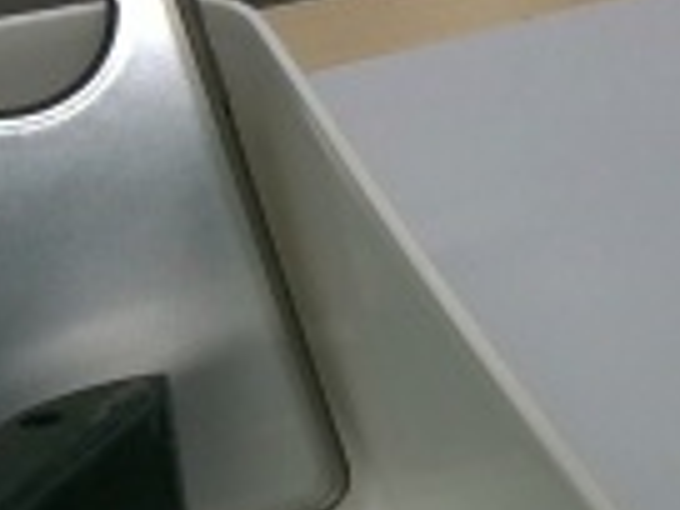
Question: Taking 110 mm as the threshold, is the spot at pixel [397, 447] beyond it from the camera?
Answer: Yes

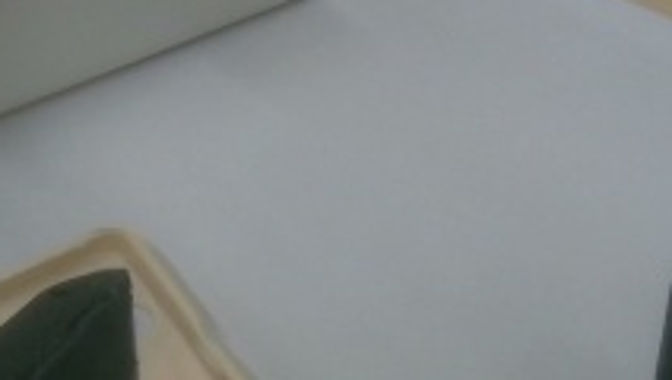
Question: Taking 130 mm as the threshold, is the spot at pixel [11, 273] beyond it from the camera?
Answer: Yes

